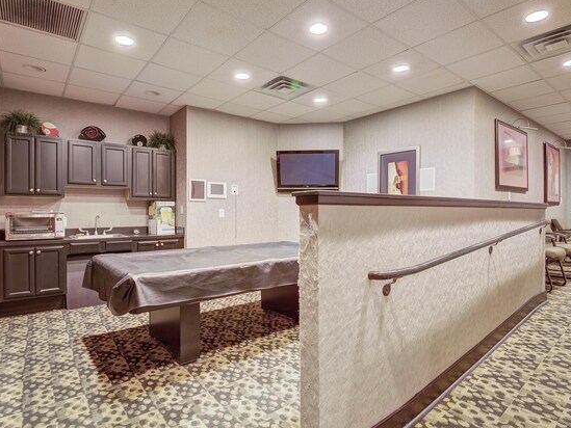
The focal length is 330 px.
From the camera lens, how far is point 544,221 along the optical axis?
3.98 meters

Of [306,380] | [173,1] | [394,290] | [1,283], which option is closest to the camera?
[306,380]

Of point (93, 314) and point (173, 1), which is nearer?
point (173, 1)

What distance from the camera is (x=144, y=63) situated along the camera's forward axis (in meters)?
3.95

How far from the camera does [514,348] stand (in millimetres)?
2891

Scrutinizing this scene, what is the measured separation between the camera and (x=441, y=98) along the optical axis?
5.03 meters

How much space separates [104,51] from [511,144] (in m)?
6.11

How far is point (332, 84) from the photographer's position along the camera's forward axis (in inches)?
182

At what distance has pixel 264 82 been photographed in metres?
4.56

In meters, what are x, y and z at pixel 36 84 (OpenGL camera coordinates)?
(-3.38, 1.77, -4.62)

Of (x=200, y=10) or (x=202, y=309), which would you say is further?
(x=202, y=309)

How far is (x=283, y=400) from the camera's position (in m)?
2.19

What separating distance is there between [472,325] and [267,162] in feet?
15.9

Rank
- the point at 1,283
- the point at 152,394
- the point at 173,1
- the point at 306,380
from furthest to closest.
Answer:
the point at 1,283 > the point at 173,1 > the point at 152,394 > the point at 306,380

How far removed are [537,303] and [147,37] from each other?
5266mm

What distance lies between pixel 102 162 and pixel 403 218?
4.80 metres

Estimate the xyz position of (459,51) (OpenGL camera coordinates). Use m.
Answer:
(1.92, 1.80, -3.59)

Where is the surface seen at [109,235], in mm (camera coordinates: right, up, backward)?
(-2729, -331, -5258)

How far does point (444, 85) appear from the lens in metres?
4.59

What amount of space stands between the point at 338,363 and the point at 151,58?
380cm

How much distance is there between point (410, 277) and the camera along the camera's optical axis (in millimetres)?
1860

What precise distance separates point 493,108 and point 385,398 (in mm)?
5099
